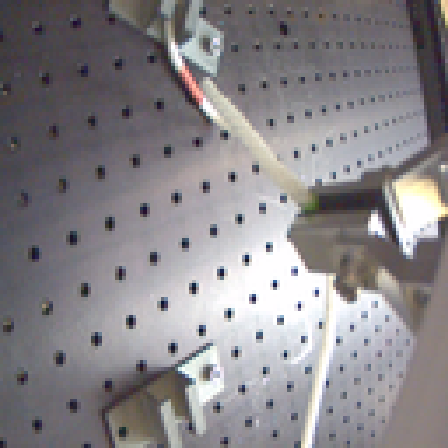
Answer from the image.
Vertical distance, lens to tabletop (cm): 22.3
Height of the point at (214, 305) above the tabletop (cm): 0.0
